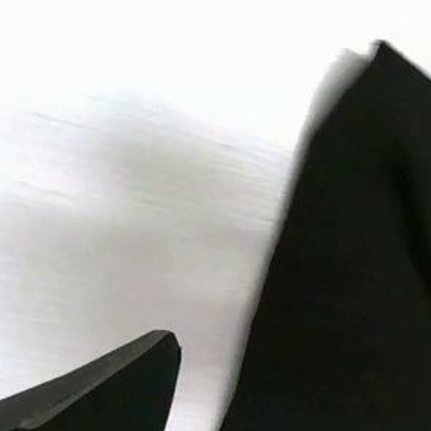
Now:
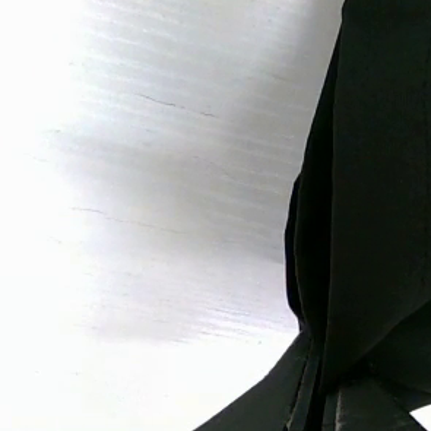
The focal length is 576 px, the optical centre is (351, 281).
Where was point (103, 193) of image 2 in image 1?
out of view
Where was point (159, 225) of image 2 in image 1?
out of view
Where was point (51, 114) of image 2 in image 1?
out of view
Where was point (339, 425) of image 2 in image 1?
on the gripper
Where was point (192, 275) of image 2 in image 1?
out of view
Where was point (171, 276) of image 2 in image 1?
out of view
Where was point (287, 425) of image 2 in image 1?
on the gripper
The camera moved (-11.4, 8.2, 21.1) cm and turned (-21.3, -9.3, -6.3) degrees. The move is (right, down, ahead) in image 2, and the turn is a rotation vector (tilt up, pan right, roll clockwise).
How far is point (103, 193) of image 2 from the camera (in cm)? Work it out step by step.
Match in image 1: out of view, so can't triangulate
Estimated depth ≈ 17.0 cm
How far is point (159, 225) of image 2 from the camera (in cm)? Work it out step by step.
Match in image 1: out of view, so can't triangulate
Estimated depth ≈ 17.9 cm
